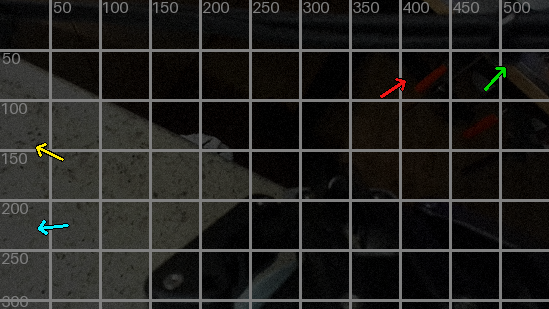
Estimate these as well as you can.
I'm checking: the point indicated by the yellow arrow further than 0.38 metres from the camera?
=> No.
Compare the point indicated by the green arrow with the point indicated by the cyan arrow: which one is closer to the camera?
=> The point indicated by the cyan arrow.
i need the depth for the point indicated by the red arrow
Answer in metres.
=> 1.55 metres.
